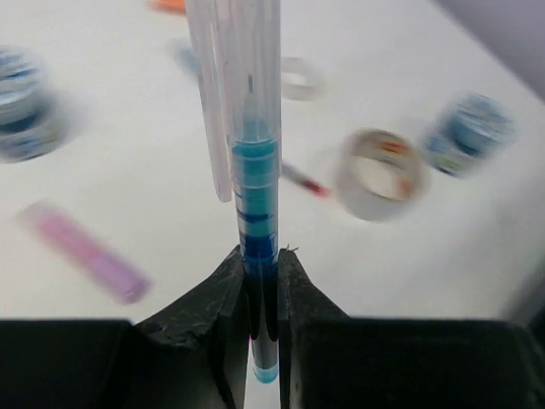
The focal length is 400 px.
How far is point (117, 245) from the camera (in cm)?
33.7
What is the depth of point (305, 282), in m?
0.107
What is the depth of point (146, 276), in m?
0.327
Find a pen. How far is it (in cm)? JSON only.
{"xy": [232, 6], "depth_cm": 8.0}
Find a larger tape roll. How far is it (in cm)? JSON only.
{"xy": [381, 173], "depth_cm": 43.4}
